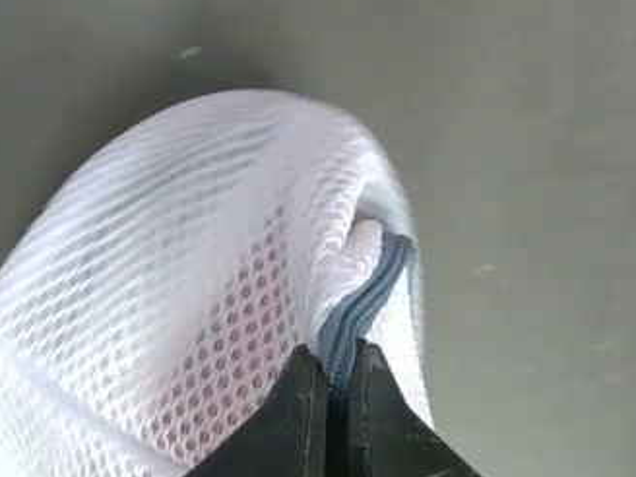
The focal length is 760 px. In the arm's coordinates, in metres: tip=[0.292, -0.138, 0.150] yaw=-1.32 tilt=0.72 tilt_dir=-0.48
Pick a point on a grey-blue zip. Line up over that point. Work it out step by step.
Grey-blue zip: pixel (361, 303)
Spot straight below the gripper: (243, 283)
Gap right in the picture: about 0.003 m
Gap up in the picture: about 0.014 m (as if seen from straight overhead; perspective puts the point's pixel below the landing spot)
Picture right, in the arm's axes = (cos(yaw), sin(yaw)) = (cos(-1.32), sin(-1.32)) = (0.248, -0.969)
Picture up, in the arm's axes = (-sin(yaw), cos(yaw)) = (0.969, 0.248)
Move = gap right * picture right + gap up * picture up = 0.003 * (0.248, -0.969) + 0.014 * (0.969, 0.248) = (0.014, 0.001) m
Goal = tip + move = (0.292, -0.138) + (0.014, 0.001) = (0.306, -0.137) m
Length of the move = sqrt(0.014^2 + 0.001^2) = 0.014 m
Lined up before moving (within 0.02 m)? 0.014 < 0.02, so yes
